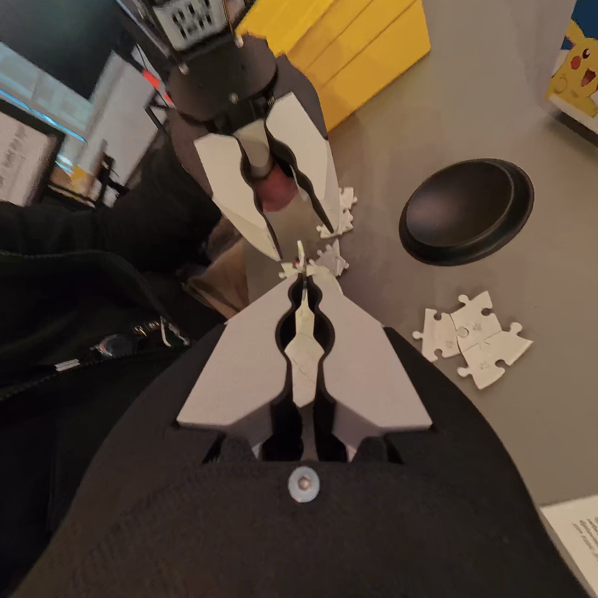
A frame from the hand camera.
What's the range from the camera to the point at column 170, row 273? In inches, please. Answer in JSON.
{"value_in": 15.9}
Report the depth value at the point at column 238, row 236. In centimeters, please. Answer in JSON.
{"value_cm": 48.4}
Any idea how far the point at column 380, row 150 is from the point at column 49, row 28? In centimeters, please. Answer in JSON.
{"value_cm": 395.6}
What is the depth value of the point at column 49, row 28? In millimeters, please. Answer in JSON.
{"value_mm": 2477}
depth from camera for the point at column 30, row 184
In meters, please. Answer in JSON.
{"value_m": 0.557}
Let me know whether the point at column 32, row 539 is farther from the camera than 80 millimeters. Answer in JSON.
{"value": true}
